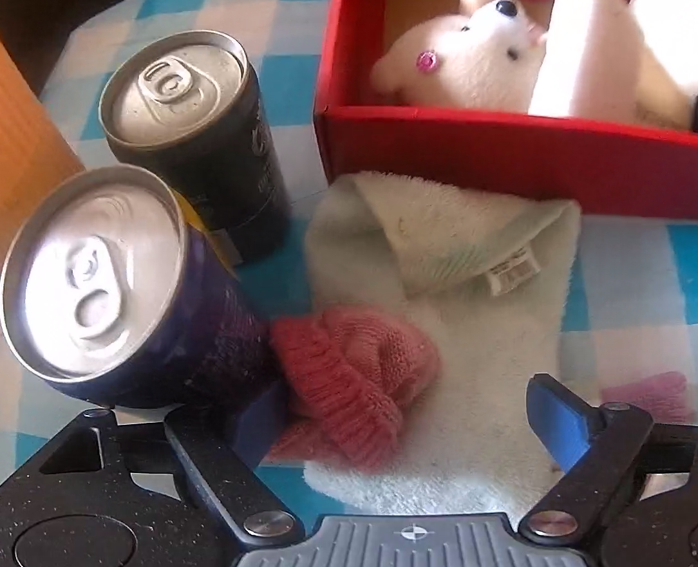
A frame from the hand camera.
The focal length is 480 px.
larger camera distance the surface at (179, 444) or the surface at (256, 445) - the surface at (256, 445)
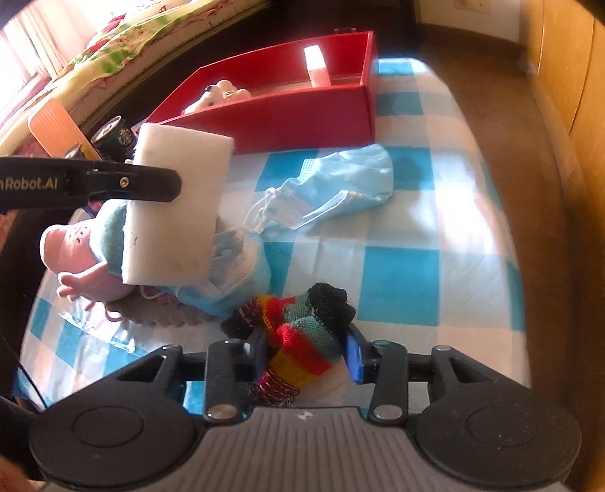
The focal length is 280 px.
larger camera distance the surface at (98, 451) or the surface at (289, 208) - the surface at (289, 208)
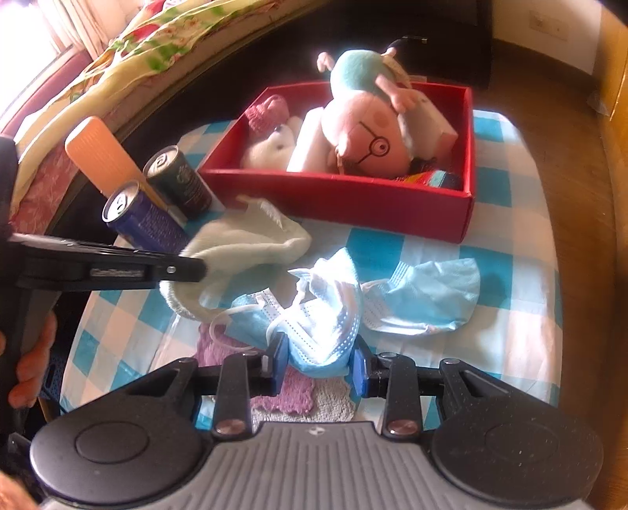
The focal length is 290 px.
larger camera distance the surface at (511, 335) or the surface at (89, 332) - the surface at (89, 332)
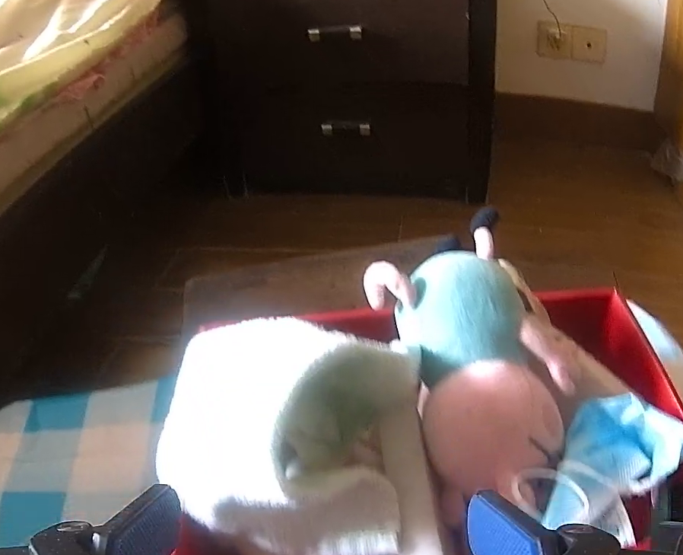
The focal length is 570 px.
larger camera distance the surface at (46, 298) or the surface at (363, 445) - the surface at (46, 298)
